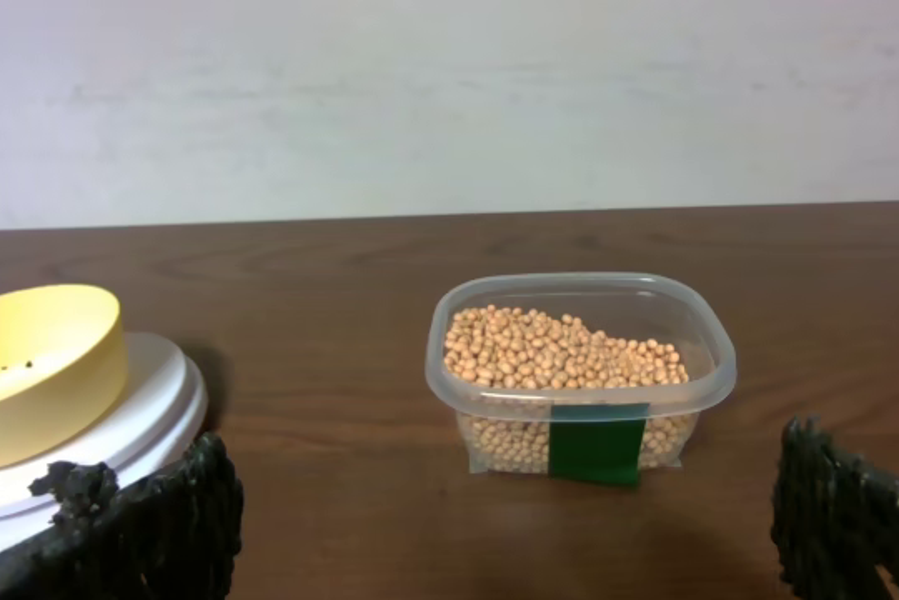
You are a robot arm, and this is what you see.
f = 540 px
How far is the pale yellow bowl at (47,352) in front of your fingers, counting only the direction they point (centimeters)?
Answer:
Around 20.5 centimeters.
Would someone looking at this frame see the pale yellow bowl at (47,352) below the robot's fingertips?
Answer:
No.
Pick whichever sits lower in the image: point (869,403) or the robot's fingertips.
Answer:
The robot's fingertips.
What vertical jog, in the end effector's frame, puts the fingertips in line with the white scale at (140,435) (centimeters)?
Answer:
Down: 11.3 centimeters.
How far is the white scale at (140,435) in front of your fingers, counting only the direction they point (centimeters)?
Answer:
Around 15.4 centimeters.
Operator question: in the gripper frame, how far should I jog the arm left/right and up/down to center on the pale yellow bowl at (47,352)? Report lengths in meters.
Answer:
Left: 0.271 meters / down: 0.092 meters.
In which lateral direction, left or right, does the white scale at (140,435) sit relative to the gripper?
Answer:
Left.
